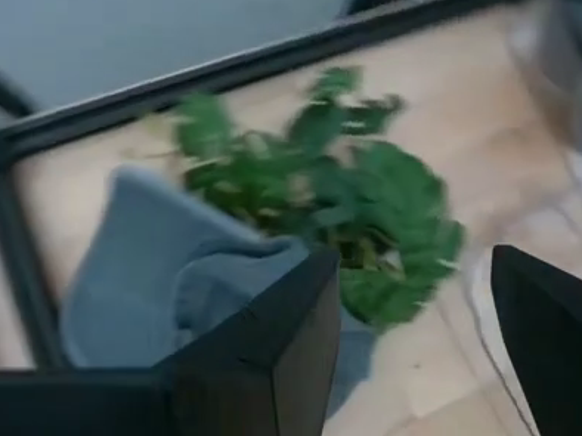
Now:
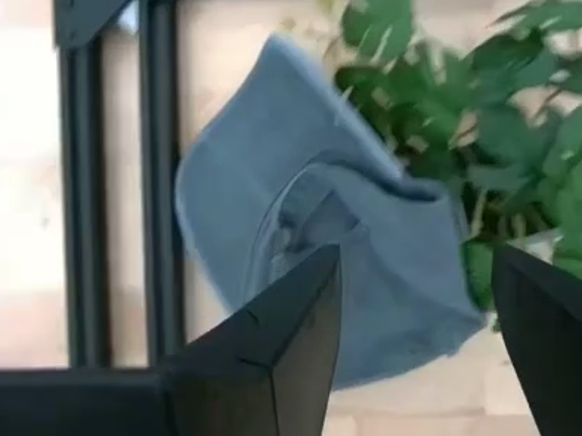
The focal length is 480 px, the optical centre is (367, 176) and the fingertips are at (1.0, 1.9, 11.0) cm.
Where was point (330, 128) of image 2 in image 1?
[193, 226]
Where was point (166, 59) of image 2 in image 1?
[16, 222]
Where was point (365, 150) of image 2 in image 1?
[225, 231]
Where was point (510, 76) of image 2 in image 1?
[318, 136]
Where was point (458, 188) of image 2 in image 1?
[312, 233]
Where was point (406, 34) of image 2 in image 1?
[229, 131]
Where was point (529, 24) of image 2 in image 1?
[320, 94]
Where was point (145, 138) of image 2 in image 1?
[16, 304]
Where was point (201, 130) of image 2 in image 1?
[73, 276]
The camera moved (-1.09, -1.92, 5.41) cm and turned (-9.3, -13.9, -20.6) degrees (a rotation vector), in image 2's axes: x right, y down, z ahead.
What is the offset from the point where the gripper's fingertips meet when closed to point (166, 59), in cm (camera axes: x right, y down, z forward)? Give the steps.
Same point in image 1: (16, 222)
Lens distortion: small, but the shift is too small to rely on once the turn is undone
Estimated depth ≈ 31.3 cm
Right of the camera = (x - centre x) × depth / focal length = (166 - 367) × 31.3 / 480 = -13.1 cm
Down from the camera = (y - centre y) × depth / focal length = (59 - 176) × 31.3 / 480 = -7.6 cm
From the fingertips = (right, down, depth) - fingertips = (-13.1, -7.6, 31.3) - (1.0, 1.9, 11.0) = (-14.1, -9.5, 20.3) cm
Between the fingers? no
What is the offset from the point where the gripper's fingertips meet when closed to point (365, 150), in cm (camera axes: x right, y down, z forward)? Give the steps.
Same point in image 1: (225, 231)
Lens distortion: small
With the camera's turn undone = (225, 231) rotated by (9.3, 13.9, 20.6) degrees = (347, 122)
Shift in y = 122 - 150 = -28 px
Pixels from centre = 122 - 176 = -54 px
Depth = (focal length × move down - pixels from centre × move ahead) / shift = (480 × (-1.92) - (-54) × 5.41) / (-28) = (-921.6 - (-292.14)) / (-28) = -629.46 / (-28) = 22.5 cm
Right of the camera = (x - centre x) × depth / focal length = (365 - 367) × 22.5 / 480 = -0.1 cm
Down from the camera = (y - centre y) × depth / focal length = (150 - 176) × 22.5 / 480 = -1.2 cm
From the fingertips = (right, down, depth) - fingertips = (-0.1, -1.2, 22.5) - (1.0, 1.9, 11.0) = (-1.1, -3.1, 11.5) cm
Between the fingers? no
